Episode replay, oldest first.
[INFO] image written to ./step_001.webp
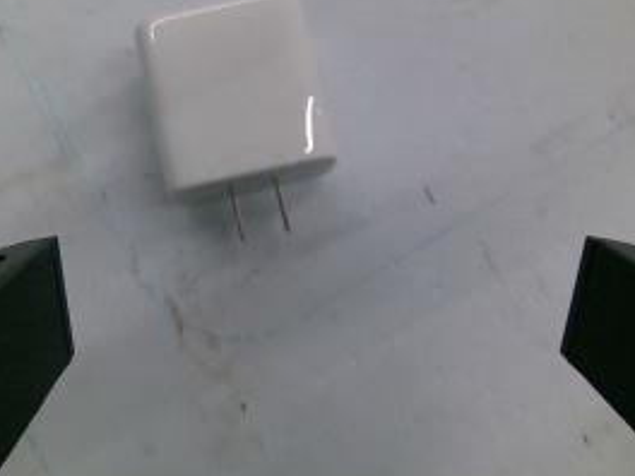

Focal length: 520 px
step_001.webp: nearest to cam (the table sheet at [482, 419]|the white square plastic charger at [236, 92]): the white square plastic charger
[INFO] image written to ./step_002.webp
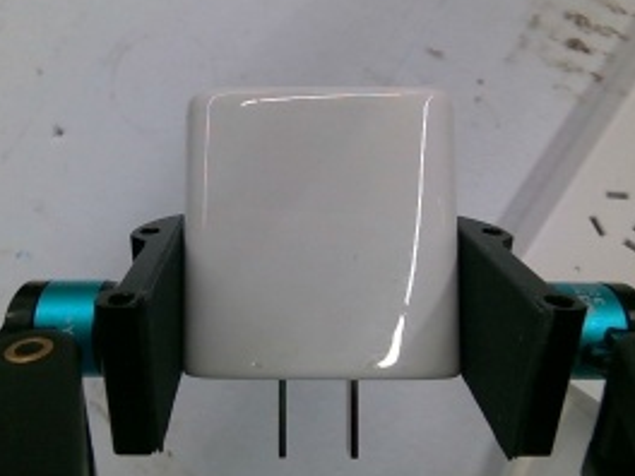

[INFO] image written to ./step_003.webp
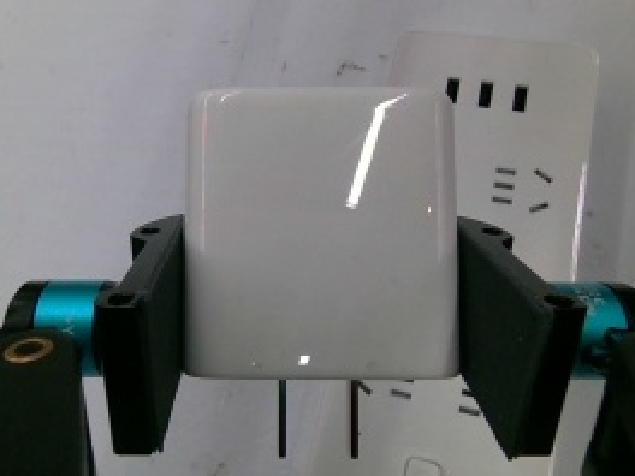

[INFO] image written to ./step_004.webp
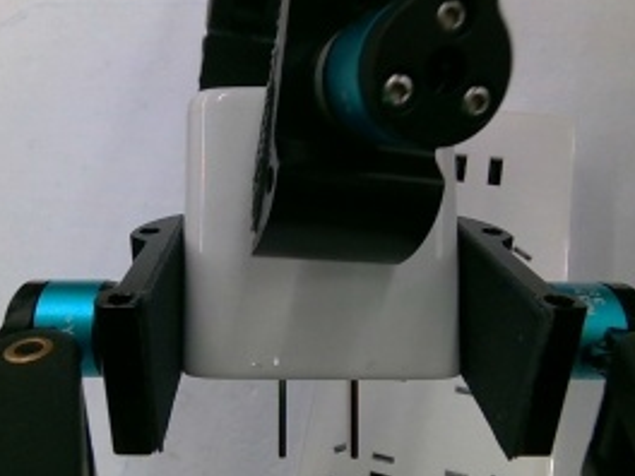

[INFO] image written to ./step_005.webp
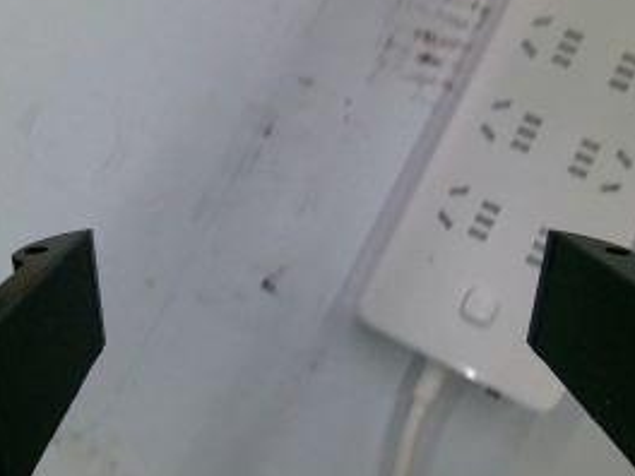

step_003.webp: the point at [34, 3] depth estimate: 12.7 inches
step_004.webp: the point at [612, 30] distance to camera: 11.0 inches
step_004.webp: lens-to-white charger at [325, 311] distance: 3.7 inches
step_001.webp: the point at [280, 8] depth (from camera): 5.4 inches
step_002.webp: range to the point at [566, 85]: 9.3 inches
